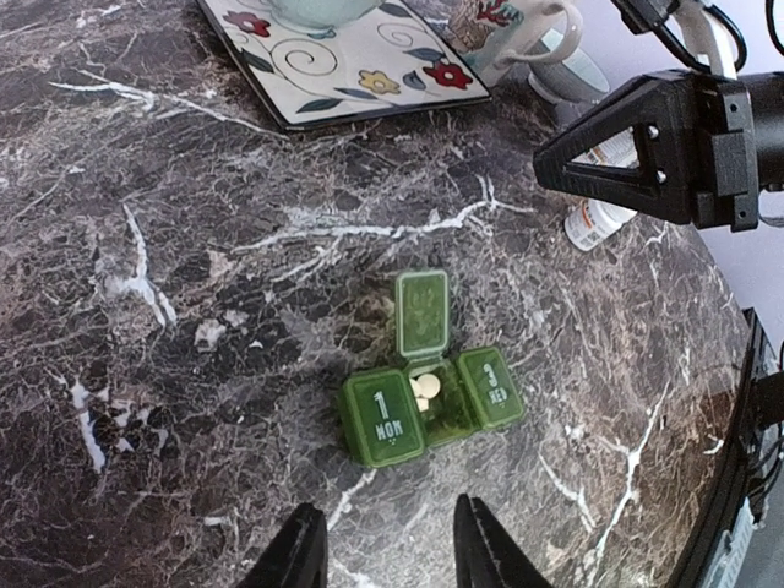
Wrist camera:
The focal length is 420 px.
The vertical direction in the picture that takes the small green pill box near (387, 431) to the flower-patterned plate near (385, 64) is up.
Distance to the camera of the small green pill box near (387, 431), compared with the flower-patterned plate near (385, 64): closer.
